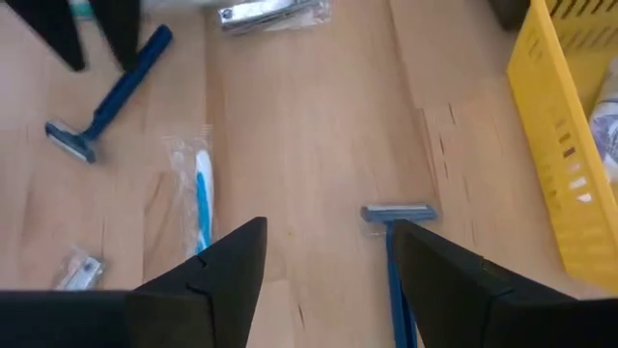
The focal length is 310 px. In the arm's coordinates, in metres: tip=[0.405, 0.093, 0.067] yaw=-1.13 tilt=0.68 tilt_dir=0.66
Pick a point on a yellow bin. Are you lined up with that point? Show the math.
Yellow bin: at (556, 62)
Where the gripper would land if it went straight down: (347, 246)
Gap right in the picture ≈ 0.095 m
Gap up in the picture ≈ 0.071 m
Picture right, in the arm's axes = (cos(yaw), sin(yaw)) = (cos(-1.13), sin(-1.13)) = (0.427, -0.904)
Picture up, in the arm's axes = (-sin(yaw), cos(yaw)) = (0.904, 0.427)
Move = gap right × picture right + gap up × picture up = 0.095 × (0.427, -0.904) + 0.071 × (0.904, 0.427) = (0.105, -0.056) m
Goal = tip + move = (0.405, 0.093) + (0.105, -0.056) = (0.510, 0.037) m
Length of the move = √(0.105² + (-0.056)²) = 0.119 m
Lined up (within 0.02 m)? 0.119 ≥ 0.02, so no
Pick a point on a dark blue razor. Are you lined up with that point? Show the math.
Dark blue razor: at (73, 141)
Where the gripper would land if it went straight down: (347, 246)
Gap right in the picture ≈ -0.185 m
Gap up in the picture ≈ 0.070 m
Picture right, in the arm's axes = (cos(yaw), sin(yaw)) = (cos(-1.13), sin(-1.13)) = (0.427, -0.904)
Picture up, in the arm's axes = (-sin(yaw), cos(yaw)) = (0.904, 0.427)
Move = gap right × picture right + gap up × picture up = -0.185 × (0.427, -0.904) + 0.070 × (0.904, 0.427) = (-0.016, 0.197) m
Goal = tip + move = (0.405, 0.093) + (-0.016, 0.197) = (0.389, 0.290) m
Length of the move = √((-0.016)² + 0.197²) = 0.198 m
Lined up (within 0.02 m)? 0.198 ≥ 0.02, so no
